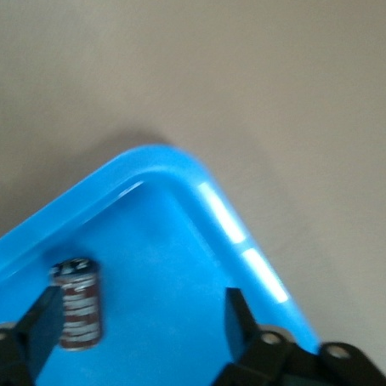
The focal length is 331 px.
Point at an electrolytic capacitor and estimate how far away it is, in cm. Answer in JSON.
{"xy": [78, 303], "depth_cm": 17.5}
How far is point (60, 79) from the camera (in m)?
0.189
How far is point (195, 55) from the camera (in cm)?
19.5
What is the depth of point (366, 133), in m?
0.217
